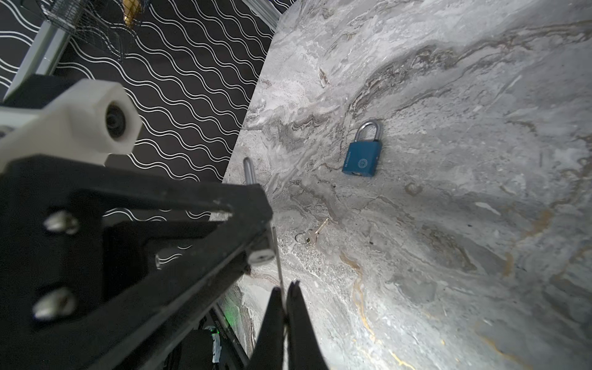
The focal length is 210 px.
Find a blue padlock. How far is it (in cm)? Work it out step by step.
Pixel: (362, 156)
Edge pixels: (350, 143), (380, 152)
Size in the image = √((380 - 350)² + (152 - 143)²) = 31 px
Real size ≈ 3.5 cm
Distance from the camera = focal length · real size / size in the image = 210 · 3.5 / 31 = 23.7 cm
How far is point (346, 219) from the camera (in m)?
0.232
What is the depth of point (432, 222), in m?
0.170
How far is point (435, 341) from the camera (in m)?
0.146
